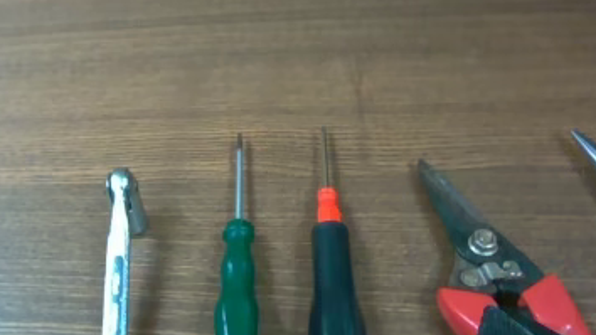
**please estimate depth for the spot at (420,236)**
The spot at (420,236) sits about 27.8 cm away.

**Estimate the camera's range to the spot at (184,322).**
Looks like 24.6 cm.

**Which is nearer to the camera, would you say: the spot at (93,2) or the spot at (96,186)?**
The closer one is the spot at (96,186).

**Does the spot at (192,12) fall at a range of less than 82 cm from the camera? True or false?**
true

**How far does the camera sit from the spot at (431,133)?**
Maybe 32.4 cm.

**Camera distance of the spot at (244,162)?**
30.9 cm from the camera.

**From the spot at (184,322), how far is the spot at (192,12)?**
I'd say 25.1 cm.

